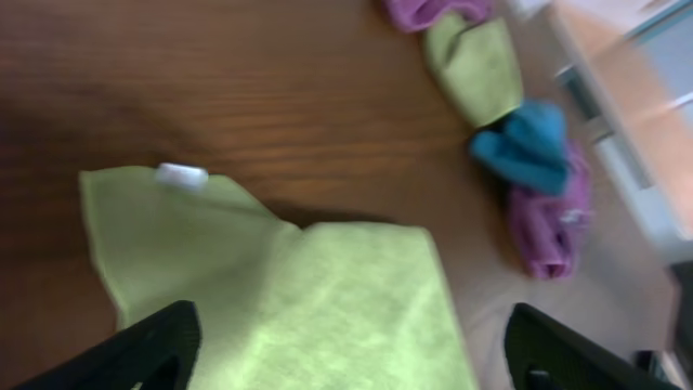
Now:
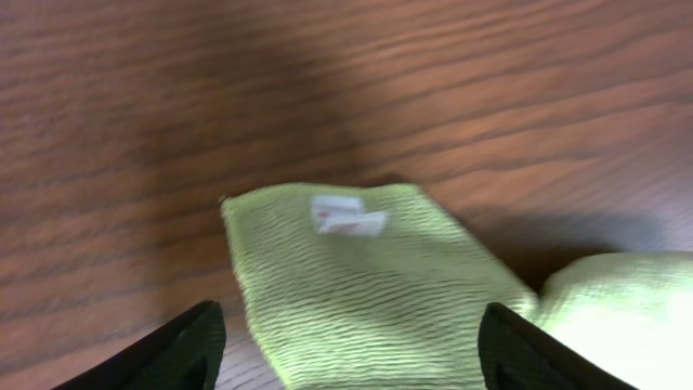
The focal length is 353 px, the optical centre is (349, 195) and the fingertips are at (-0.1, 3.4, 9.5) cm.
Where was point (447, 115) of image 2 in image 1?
[255, 143]
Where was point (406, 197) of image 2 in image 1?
[222, 181]
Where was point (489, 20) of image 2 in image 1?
[282, 95]
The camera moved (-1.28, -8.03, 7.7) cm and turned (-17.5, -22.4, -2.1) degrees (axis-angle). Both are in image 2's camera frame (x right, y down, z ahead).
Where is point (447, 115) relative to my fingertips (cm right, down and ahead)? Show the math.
Match in image 1: (255, 143)
Lens distortion: small
Corrected for the turn = (255, 143) rotated by (17.5, 22.4, 2.1) degrees = (398, 24)
Parallax in y = 24 − 115 = -91 px
Pixels from centre = 24 − 195 = -171 px
Depth = (focal length × move down − pixels from centre × move ahead) ÷ parallax = (353 × (-8.03) − (-171) × 7.7) ÷ (-91) = (-2834.59 − (-1316.7)) ÷ (-91) = -1517.89 ÷ (-91) = 16.7 cm
Right of the camera = (x − centre x) × depth ÷ focal length = (447 − 349) × 16.7 ÷ 353 = 4.6 cm
Down from the camera = (y − centre y) × depth ÷ focal length = (115 − 195) × 16.7 ÷ 353 = -3.8 cm
Offset = (right, down, depth) − fingertips = (4.6, -3.8, 16.7) − (-0.1, 3.4, 9.5) = (4.7, -7.2, 7.2) cm
Would closing now pinch that exact spot? no
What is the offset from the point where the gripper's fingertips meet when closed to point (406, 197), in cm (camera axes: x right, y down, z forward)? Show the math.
Match in image 1: (222, 181)
Lens distortion: small
Corrected for the turn = (222, 181) rotated by (17.5, 22.4, 2.1) degrees = (366, 69)
Parallax in y = 69 − 197 = -128 px
Pixels from centre = 69 − 195 = -126 px
Depth = (focal length × move down − pixels from centre × move ahead) ÷ parallax = (353 × (-8.03) − (-126) × 7.7) ÷ (-128) = (-2834.59 − (-970.2)) ÷ (-128) = -1864.39 ÷ (-128) = 14.6 cm
Right of the camera = (x − centre x) × depth ÷ focal length = (406 − 349) × 14.6 ÷ 353 = 2.4 cm
Down from the camera = (y − centre y) × depth ÷ focal length = (197 − 195) × 14.6 ÷ 353 = 0.1 cm
Offset = (right, down, depth) − fingertips = (2.4, 0.1, 14.6) − (-0.1, 3.4, 9.5) = (2.5, -3.3, 5.1) cm
Would closing now pinch that exact spot? no
